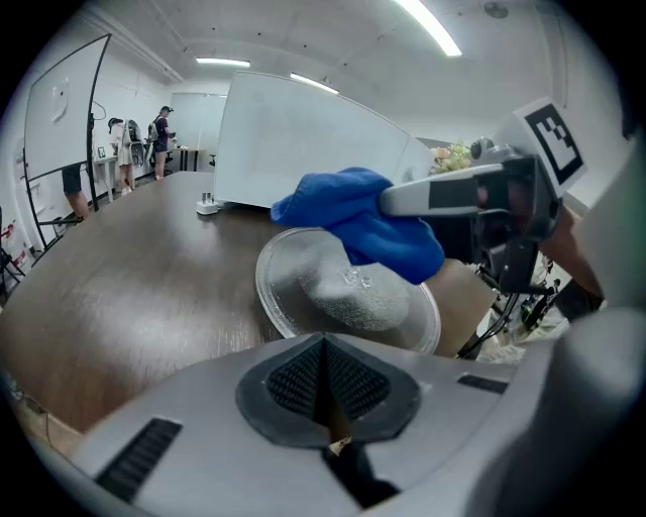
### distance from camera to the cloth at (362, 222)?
Around 13.0 centimetres.

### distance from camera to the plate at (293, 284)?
Around 16.4 centimetres.

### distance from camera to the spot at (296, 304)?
Around 14.5 centimetres.

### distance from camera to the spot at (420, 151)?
Around 27.0 centimetres.

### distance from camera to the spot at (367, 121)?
Around 22.3 centimetres.

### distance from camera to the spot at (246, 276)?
Around 15.9 centimetres.

